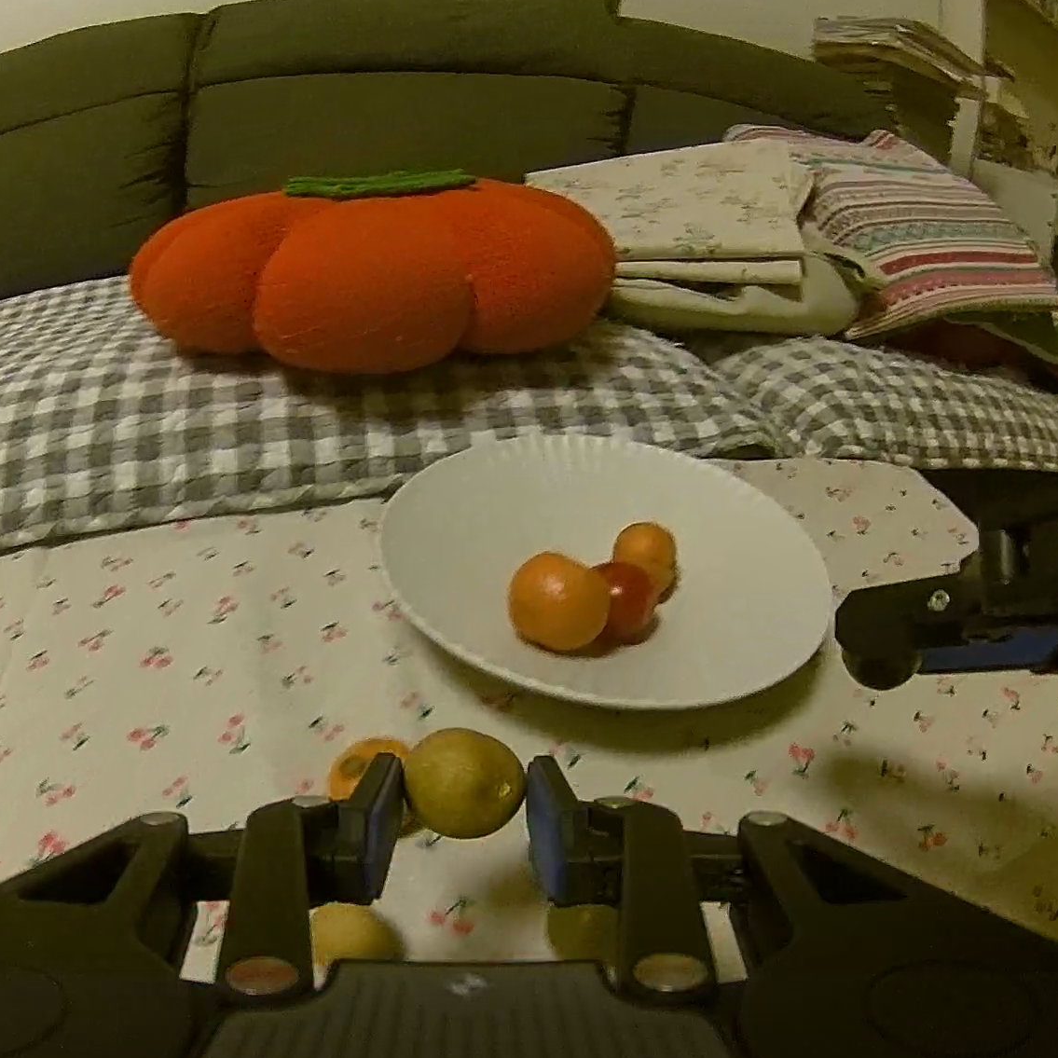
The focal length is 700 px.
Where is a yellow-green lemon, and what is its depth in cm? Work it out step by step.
Location: (463, 781)
Edges: (463, 728), (463, 839)
Size in pixels = 839 - 728 = 111 px
Physical size ≈ 2.5 cm
Distance from the camera = focal length * physical size / size in pixels = 700 * 2.5 / 111 = 15.8 cm
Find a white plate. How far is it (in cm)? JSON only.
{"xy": [736, 532], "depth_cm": 35.0}
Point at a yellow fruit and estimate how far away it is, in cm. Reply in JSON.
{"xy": [354, 933], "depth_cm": 18.7}
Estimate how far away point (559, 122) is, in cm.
74.5
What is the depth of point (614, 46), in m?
0.722
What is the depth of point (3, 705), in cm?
27.4
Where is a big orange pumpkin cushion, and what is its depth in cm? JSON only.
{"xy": [373, 262], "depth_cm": 36.3}
